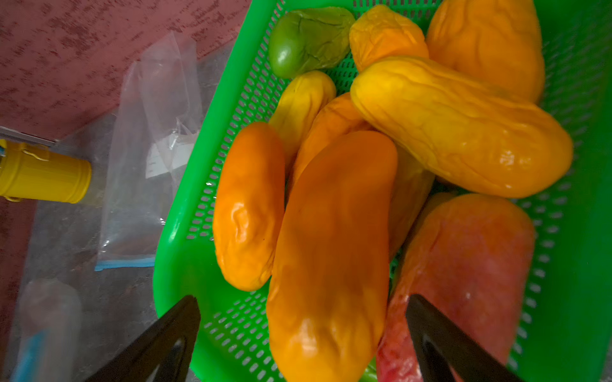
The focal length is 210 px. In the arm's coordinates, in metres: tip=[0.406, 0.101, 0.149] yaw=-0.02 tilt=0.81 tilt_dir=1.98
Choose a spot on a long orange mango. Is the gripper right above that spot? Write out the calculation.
Long orange mango: pixel (331, 231)
Spot straight below the gripper: (319, 299)
Gap right in the image ≈ 0.006 m
Gap up in the image ≈ 0.033 m
Image right, in the arm's axes = (cos(yaw), sin(yaw)) = (cos(-0.02), sin(-0.02)) = (1.000, -0.020)
Image up, in the arm's axes = (-sin(yaw), cos(yaw)) = (0.020, 1.000)
Move = gap right × image right + gap up × image up = 0.006 × (1.000, -0.020) + 0.033 × (0.020, 1.000) = (0.007, 0.033) m
Target = tip + move = (0.406, 0.101) + (0.007, 0.033) = (0.413, 0.134) m
Distance to move = √(0.007² + 0.033²) = 0.034 m
Lined up (within 0.02 m)? 0.034 ≥ 0.02, so no
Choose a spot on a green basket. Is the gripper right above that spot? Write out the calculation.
Green basket: pixel (172, 248)
Spot straight below the gripper: (319, 299)
Gap right in the image ≈ -0.145 m
Gap up in the image ≈ 0.023 m
Image right, in the arm's axes = (cos(yaw), sin(yaw)) = (cos(-0.02), sin(-0.02)) = (1.000, -0.020)
Image up, in the arm's axes = (-sin(yaw), cos(yaw)) = (0.020, 1.000)
Move = gap right × image right + gap up × image up = -0.145 × (1.000, -0.020) + 0.023 × (0.020, 1.000) = (-0.145, 0.026) m
Target = tip + move = (0.406, 0.101) + (-0.145, 0.026) = (0.261, 0.127) m
Distance to move = √((-0.145)² + 0.026²) = 0.147 m
Lined up (within 0.02 m)? 0.147 ≥ 0.02, so no
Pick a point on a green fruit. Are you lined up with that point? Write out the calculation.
Green fruit: pixel (308, 39)
Spot straight below the gripper: (319, 299)
Gap right in the image ≈ -0.019 m
Gap up in the image ≈ 0.196 m
Image right, in the arm's axes = (cos(yaw), sin(yaw)) = (cos(-0.02), sin(-0.02)) = (1.000, -0.020)
Image up, in the arm's axes = (-sin(yaw), cos(yaw)) = (0.020, 1.000)
Move = gap right × image right + gap up × image up = -0.019 × (1.000, -0.020) + 0.196 × (0.020, 1.000) = (-0.015, 0.196) m
Target = tip + move = (0.406, 0.101) + (-0.015, 0.196) = (0.391, 0.297) m
Distance to move = √((-0.015)² + 0.196²) = 0.197 m
Lined up (within 0.02 m)? 0.197 ≥ 0.02, so no
